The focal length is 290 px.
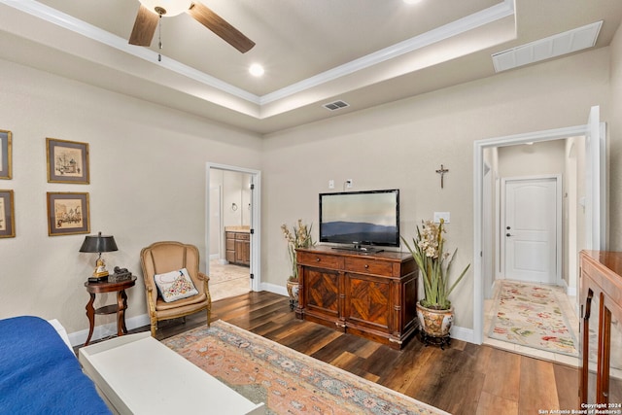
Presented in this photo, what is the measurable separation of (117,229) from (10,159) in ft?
3.56

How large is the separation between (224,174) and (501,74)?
6429 mm

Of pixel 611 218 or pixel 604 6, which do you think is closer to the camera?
pixel 604 6

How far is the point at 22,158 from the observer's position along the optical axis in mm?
2682

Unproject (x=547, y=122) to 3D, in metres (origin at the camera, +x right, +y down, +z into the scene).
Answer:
(2.18, -0.78, 2.65)

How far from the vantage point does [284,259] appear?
15.5ft

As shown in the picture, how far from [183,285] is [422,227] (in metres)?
2.85

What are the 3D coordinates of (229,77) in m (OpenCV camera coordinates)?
(-0.99, -1.59, 3.51)

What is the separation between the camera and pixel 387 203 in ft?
11.0

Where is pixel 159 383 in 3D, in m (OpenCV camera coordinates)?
(-0.83, 0.96, 1.58)

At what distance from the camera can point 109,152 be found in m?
3.22

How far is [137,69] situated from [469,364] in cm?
421

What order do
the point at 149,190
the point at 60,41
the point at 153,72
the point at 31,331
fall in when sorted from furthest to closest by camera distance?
1. the point at 149,190
2. the point at 153,72
3. the point at 60,41
4. the point at 31,331

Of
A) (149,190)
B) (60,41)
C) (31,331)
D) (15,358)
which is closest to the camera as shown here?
(15,358)

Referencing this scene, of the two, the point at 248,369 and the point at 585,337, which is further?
the point at 248,369

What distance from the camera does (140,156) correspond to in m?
3.48

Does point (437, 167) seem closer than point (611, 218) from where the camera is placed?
No

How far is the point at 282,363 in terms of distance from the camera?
258 centimetres

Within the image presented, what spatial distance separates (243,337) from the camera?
309 centimetres

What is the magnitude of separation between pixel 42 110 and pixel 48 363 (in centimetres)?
260

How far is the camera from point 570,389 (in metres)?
2.19

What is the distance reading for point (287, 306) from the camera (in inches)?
163

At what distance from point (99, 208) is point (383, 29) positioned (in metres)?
3.43
